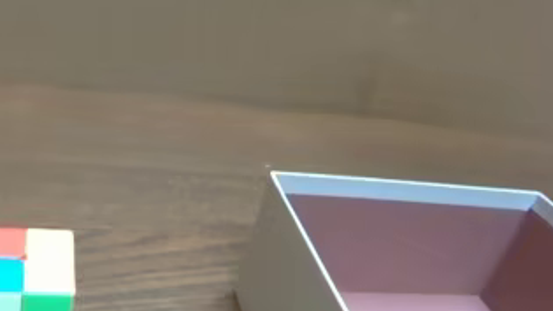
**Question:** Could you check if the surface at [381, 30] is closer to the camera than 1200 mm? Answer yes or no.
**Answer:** Yes.

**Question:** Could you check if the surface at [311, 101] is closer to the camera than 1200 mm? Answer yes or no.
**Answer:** Yes.

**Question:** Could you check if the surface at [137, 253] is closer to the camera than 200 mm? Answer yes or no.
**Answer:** No.

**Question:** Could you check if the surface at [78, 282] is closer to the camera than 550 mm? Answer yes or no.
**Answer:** Yes.

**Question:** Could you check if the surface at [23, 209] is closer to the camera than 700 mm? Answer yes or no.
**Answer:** Yes.

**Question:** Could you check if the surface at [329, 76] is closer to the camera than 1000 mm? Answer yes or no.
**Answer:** Yes.

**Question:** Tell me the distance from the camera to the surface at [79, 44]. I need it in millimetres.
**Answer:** 561 mm.

